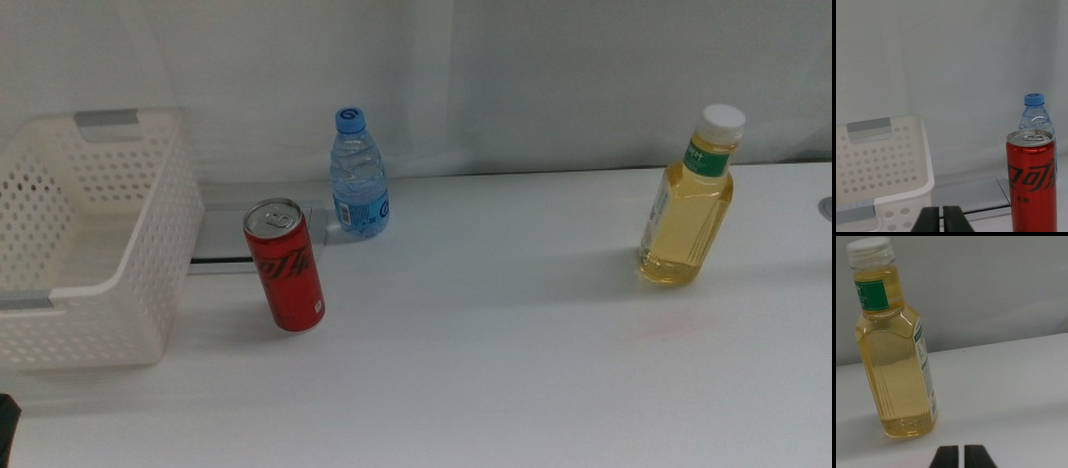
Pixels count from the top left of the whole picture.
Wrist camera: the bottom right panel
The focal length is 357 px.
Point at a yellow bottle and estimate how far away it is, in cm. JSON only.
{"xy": [895, 352], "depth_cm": 32.9}
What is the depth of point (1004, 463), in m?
0.340
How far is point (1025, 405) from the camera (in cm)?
41.6
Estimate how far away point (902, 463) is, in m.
0.361
